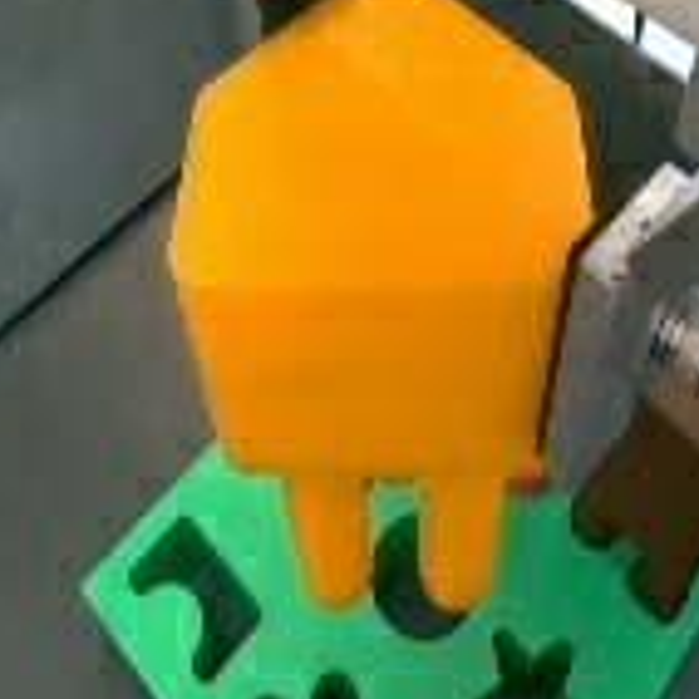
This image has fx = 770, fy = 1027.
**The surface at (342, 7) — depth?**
15.0 cm.

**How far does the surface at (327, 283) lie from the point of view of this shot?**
11.9 cm.

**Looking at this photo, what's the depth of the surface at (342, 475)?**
14.8 cm.

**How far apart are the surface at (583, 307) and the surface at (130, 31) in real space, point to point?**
50.5 cm.

